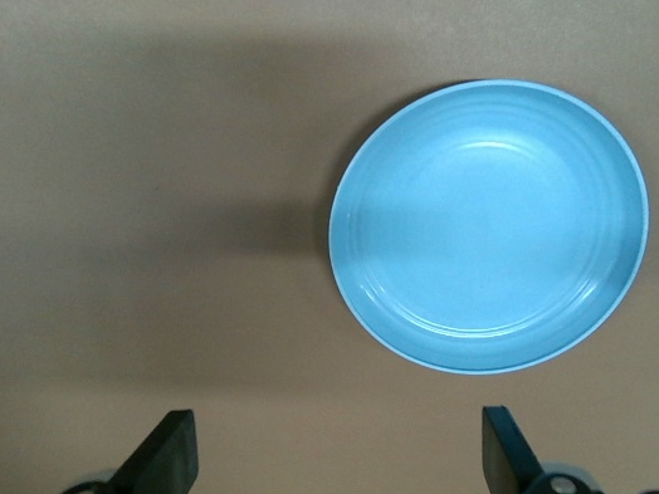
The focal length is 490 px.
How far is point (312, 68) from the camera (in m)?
0.29
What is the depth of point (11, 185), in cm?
32.4
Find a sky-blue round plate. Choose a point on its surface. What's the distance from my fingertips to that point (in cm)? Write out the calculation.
Where the fingertips would meet: at (340, 414), depth ≈ 16.4 cm
Sky-blue round plate: at (489, 229), depth ≈ 32.2 cm
Forward = object depth − fingertip depth = 32.2 − 16.4 = 15.8 cm
Right of the fingertips ≈ 8.8 cm
Down from the fingertips ≈ -6.5 cm
Straight-line distance = √(forward² + right² + down²) = √(15.8² + 8.8² + (-6.5)²) = 19.2 cm
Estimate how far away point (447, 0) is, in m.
0.28
